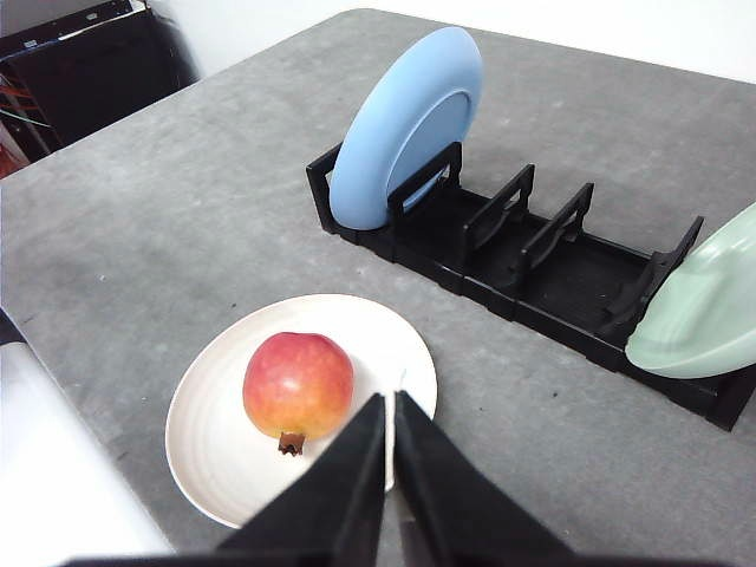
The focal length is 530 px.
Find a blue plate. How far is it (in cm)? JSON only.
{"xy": [418, 111], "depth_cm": 41.7}
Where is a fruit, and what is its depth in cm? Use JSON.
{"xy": [298, 389], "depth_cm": 35.9}
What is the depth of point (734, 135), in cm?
58.9
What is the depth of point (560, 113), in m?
0.670
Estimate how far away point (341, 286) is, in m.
0.508
